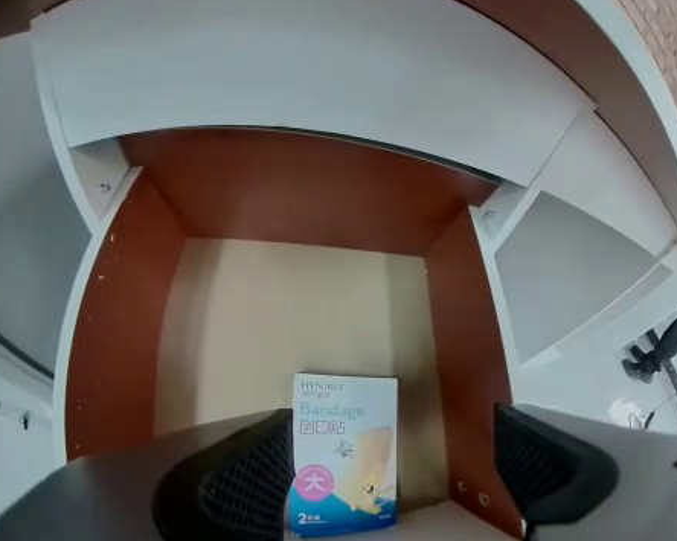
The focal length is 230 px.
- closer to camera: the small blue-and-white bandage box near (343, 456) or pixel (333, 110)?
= pixel (333, 110)
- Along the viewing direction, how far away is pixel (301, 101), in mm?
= 102
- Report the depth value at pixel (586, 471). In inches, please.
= 0.7
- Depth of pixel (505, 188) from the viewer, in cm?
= 15.2
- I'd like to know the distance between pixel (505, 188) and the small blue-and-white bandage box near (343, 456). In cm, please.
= 25.6
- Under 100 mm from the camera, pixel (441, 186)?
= no
